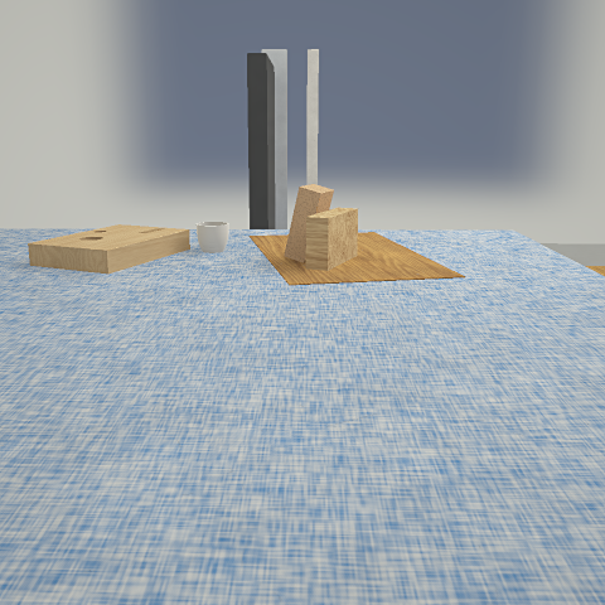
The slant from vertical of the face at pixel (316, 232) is 0 degrees.
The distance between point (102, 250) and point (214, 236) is 19cm.
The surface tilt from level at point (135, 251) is 89 degrees.
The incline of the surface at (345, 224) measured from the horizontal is 90 degrees.
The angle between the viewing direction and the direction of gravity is 75 degrees.
